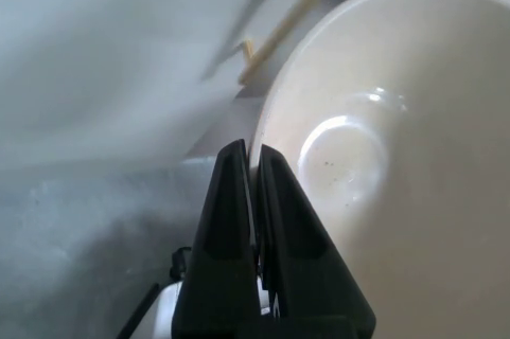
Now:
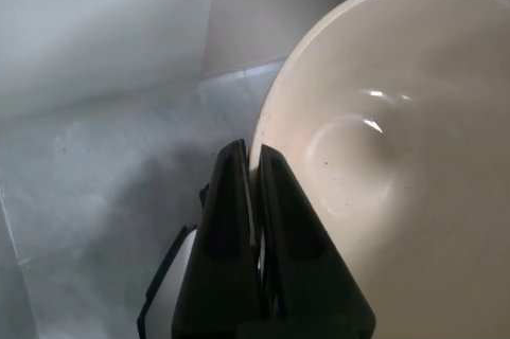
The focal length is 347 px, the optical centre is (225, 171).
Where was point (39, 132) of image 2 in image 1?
[19, 184]
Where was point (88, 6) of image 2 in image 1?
[146, 105]
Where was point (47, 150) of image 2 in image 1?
[20, 201]
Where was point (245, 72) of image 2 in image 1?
[208, 158]
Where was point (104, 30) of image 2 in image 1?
[143, 119]
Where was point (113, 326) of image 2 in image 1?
out of view
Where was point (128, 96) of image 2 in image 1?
[118, 165]
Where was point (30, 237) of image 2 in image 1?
out of view
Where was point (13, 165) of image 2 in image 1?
out of view
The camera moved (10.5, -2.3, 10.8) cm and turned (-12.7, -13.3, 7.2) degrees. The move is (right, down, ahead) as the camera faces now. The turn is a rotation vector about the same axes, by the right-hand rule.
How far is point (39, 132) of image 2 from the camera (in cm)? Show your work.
In image 1: (19, 184)
Lens distortion: small
With the camera's turn undone = (19, 184) rotated by (12.7, 13.3, -7.2) degrees = (113, 128)
Shift in x = 113 - 39 = 74 px
Pixels from centre = 113 - 225 = -112 px
Depth = (focal length * move right - pixels from centre * move ahead) / shift = (347 * 10.5 - (-112) * 10.8) / 74 = (3643.5 - (-1209.6)) / 74 = 4853.1 / 74 = 65.6 cm
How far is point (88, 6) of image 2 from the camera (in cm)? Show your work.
In image 1: (146, 105)
Lens distortion: small
With the camera's turn undone = (146, 105) rotated by (12.7, 13.3, -7.2) degrees = (213, 30)
Shift in x = 213 - 88 = 125 px
Pixels from centre = 213 - 225 = -12 px
Depth = (focal length * move right - pixels from centre * move ahead) / shift = (347 * 10.5 - (-12) * 10.8) / 125 = (3643.5 - (-129.6)) / 125 = 3773.1 / 125 = 30.2 cm
